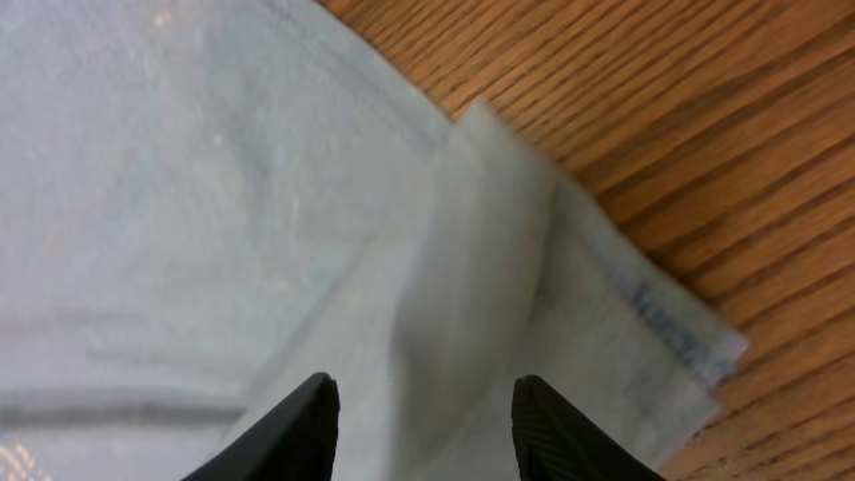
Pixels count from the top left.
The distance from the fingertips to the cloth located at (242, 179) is ten centimetres.
